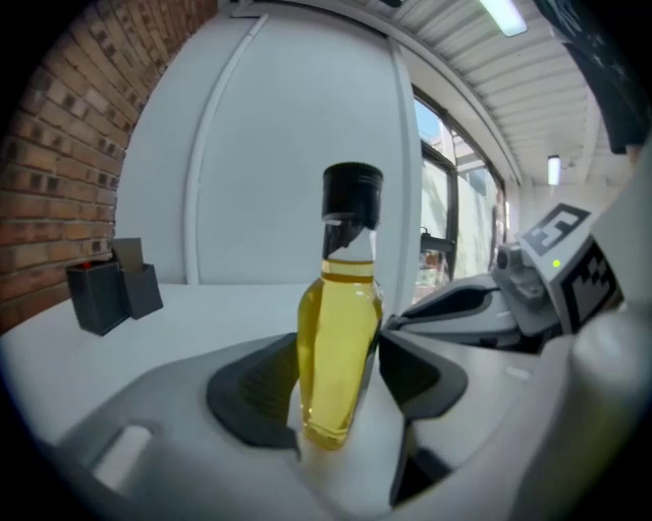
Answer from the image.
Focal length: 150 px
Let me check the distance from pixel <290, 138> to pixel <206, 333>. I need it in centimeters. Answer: 67.6 centimetres
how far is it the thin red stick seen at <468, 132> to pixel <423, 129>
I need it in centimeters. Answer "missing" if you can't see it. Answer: missing
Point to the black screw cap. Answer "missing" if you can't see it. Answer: <352, 191>
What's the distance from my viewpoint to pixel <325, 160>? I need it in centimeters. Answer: 52.8 centimetres
